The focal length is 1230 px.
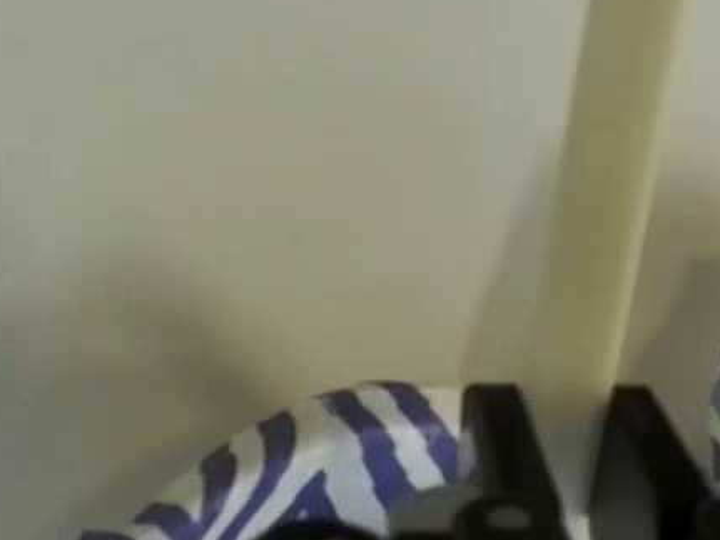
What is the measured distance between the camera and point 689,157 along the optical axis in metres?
0.321

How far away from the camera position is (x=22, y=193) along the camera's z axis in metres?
0.214

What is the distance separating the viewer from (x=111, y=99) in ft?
0.765

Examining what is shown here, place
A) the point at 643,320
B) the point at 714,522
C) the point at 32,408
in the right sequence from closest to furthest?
the point at 714,522
the point at 32,408
the point at 643,320

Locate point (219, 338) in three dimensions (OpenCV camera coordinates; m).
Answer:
(-0.026, 0.013, 0.222)

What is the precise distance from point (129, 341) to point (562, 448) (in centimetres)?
8.3

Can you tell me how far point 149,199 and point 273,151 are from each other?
3.2 cm

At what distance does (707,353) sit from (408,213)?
8.4 cm

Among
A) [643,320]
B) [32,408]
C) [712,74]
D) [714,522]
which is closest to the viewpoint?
[714,522]

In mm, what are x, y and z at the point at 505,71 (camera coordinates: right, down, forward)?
(35, -47, 298)

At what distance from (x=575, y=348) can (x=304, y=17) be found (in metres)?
0.132

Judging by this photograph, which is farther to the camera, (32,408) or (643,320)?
(643,320)

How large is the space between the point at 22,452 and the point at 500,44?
0.162 m

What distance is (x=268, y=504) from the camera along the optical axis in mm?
173

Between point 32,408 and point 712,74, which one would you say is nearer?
point 32,408

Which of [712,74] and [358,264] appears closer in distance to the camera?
[358,264]

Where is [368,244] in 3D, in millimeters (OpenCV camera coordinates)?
(2, -5, 251)

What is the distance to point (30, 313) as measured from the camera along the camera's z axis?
0.671 ft

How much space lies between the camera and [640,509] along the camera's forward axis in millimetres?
143

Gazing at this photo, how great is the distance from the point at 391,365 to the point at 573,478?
0.078m

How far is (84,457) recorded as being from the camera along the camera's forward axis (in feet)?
0.648

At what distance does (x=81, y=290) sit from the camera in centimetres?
21.1

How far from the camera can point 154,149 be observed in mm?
233
